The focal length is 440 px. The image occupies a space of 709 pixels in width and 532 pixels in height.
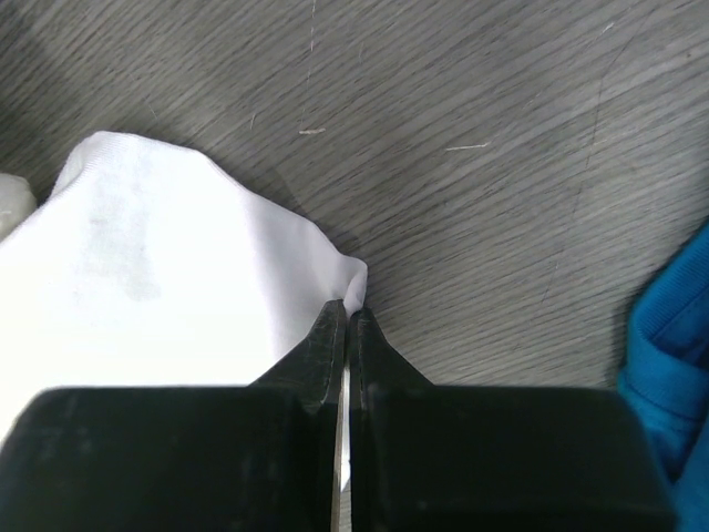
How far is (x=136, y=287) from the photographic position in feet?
0.515

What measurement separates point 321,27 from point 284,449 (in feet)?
0.391

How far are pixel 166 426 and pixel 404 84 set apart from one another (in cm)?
11.4

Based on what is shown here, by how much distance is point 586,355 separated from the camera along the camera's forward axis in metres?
0.138

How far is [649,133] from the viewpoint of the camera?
0.374ft

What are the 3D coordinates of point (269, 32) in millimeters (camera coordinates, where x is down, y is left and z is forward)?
(-68, 25, 126)

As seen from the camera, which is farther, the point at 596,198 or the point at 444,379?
the point at 444,379

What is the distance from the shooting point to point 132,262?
154 millimetres

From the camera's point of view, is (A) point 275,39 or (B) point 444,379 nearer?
(A) point 275,39

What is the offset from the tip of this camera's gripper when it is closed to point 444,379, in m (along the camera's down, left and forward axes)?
(0.022, -0.034, 0.003)

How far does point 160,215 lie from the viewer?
147 mm

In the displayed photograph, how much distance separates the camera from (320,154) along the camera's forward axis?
135 millimetres

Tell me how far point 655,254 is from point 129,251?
0.169m

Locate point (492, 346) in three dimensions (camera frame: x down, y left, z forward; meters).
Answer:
(0.027, -0.045, 0.144)

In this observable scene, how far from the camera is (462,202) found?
13.1cm

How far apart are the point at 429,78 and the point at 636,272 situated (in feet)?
0.271

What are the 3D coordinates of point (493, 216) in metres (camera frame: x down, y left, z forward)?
(-0.015, -0.041, 0.130)

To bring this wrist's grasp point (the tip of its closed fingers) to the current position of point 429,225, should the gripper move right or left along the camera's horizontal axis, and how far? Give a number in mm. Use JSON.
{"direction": "right", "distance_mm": 26}

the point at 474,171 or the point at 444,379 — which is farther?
the point at 444,379

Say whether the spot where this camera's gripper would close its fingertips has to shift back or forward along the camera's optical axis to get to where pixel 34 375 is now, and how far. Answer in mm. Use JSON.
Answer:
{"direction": "forward", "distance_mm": 29}

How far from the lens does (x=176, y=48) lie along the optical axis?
5.25 inches

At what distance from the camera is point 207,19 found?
0.421 feet

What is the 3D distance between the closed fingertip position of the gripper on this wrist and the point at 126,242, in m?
0.082

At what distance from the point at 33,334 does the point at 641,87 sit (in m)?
0.221

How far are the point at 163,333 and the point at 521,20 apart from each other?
154 millimetres
